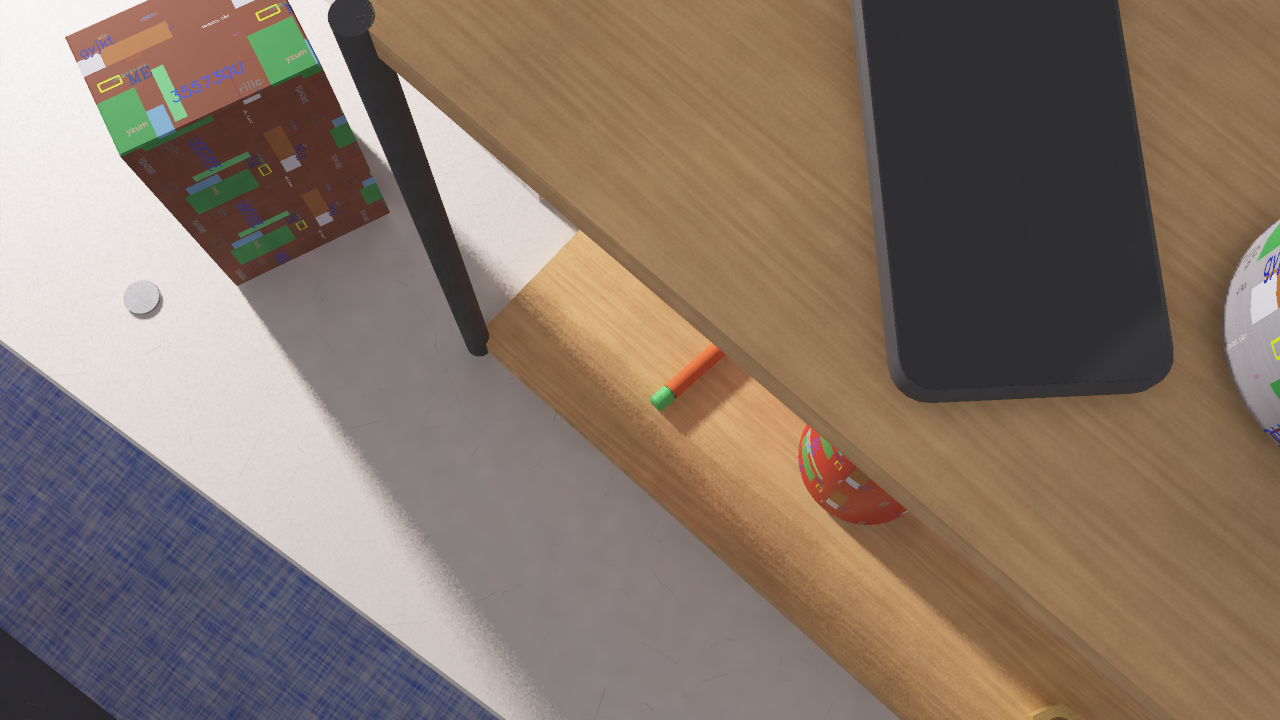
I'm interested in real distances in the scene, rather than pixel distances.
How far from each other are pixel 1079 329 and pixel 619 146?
0.128m

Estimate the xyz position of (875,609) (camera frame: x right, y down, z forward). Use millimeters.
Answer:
(114, 120, 640)

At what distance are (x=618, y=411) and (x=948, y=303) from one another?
0.341 meters

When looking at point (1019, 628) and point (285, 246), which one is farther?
point (285, 246)

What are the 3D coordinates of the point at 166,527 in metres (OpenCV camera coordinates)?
(-0.543, 0.192, 1.520)

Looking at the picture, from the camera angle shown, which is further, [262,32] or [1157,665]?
[262,32]

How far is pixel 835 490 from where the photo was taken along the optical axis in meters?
0.602

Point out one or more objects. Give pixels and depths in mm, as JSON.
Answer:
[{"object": "box", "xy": [230, 127], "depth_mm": 554}]

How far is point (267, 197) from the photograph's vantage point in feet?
2.046

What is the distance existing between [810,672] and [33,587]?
1.154 meters

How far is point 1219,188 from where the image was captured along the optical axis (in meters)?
0.354

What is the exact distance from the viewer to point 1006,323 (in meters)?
0.335

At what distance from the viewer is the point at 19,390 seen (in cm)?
156.0

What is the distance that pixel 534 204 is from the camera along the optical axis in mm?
708

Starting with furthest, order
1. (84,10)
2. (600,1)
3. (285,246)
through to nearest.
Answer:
(84,10)
(285,246)
(600,1)

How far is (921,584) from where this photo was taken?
64.3cm

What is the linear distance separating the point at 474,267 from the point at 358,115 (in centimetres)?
10.9

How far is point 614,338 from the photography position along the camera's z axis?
673mm
